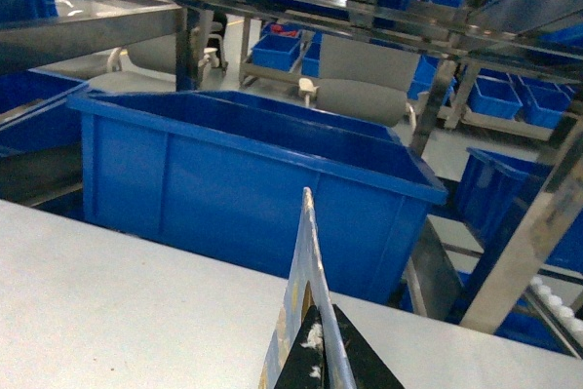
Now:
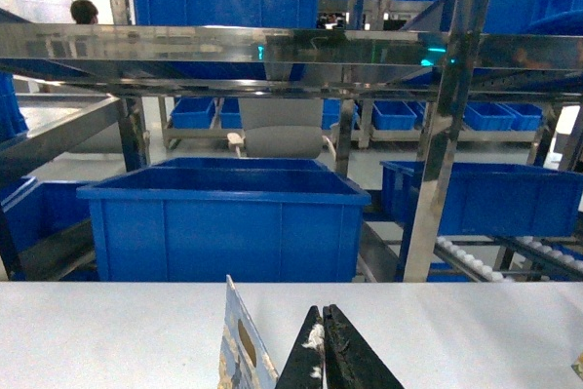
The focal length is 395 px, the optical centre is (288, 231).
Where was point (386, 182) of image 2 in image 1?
[468, 174]
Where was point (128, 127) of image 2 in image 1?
[184, 45]
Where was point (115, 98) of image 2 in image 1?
[176, 6]
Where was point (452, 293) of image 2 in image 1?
[529, 361]
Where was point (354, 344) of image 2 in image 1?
on the gripper
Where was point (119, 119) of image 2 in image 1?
[176, 33]
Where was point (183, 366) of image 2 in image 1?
[113, 370]
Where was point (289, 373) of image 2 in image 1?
on the gripper
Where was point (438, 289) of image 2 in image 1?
[510, 352]
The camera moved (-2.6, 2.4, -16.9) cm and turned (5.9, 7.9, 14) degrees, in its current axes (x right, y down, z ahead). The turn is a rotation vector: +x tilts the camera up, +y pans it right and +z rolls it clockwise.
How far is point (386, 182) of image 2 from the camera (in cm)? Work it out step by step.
Match in image 1: (468, 174)
Lens distortion: small
Without the rotation = (468, 174) rotated by (-5.9, -7.9, -14) degrees = (391, 184)
Shift in x = 391 - 386 = 5 px, too small to triangulate
Depth by eye ≈ 123.1 cm
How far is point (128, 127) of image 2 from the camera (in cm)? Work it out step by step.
Match in image 1: (184, 45)
Lens distortion: small
Without the rotation = (184, 45) rotated by (-5.9, -7.9, -14) degrees = (91, 121)
Shift in x = 91 - 128 = -37 px
Pixels from centre = 91 - 288 = -197 px
Depth = (focal length · move right - pixels from centre · move ahead) / shift = (395 · (-2.6) - (-197) · (-16.9)) / (-37) = (-1027 - 3329.3) / (-37) = -4356.3 / (-37) = 117.7 cm
